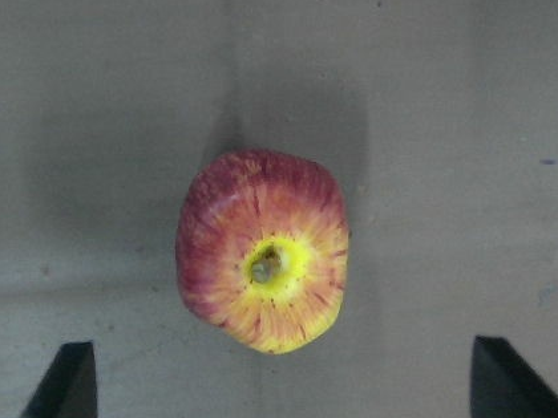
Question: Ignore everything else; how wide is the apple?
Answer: roughly 5.7 cm

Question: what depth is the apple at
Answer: roughly 20.4 cm

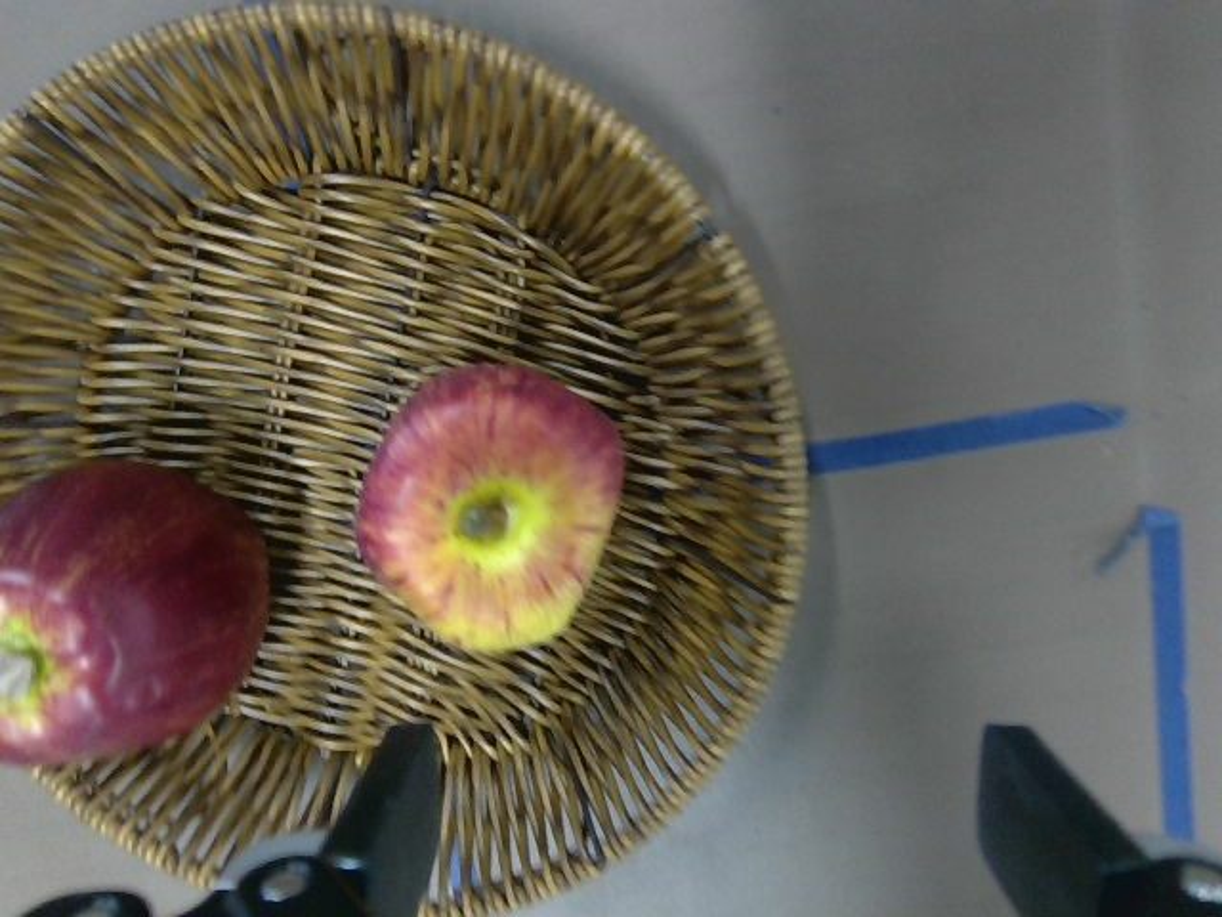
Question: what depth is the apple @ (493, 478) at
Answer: roughly 21.9 cm

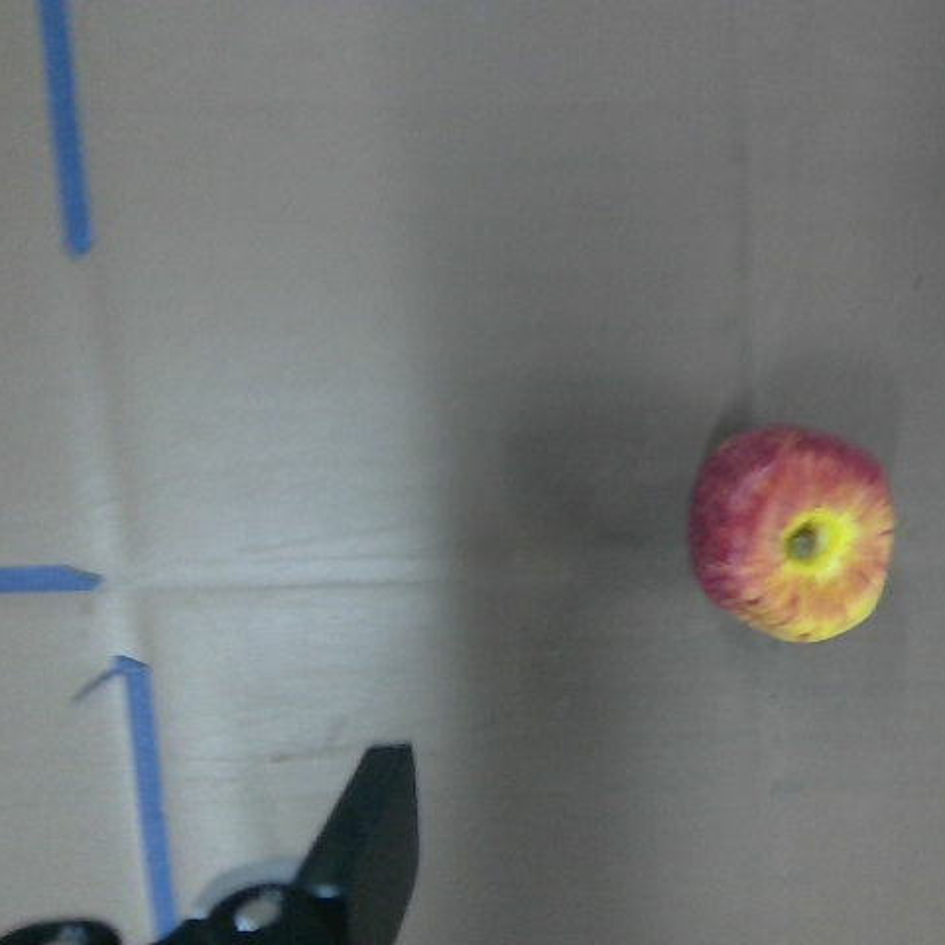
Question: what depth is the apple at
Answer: roughly 26.1 cm

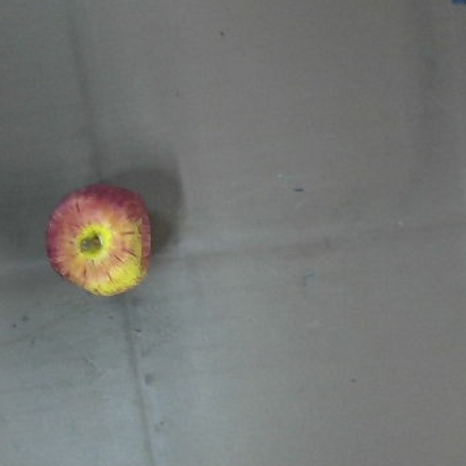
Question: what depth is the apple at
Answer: roughly 36.5 cm

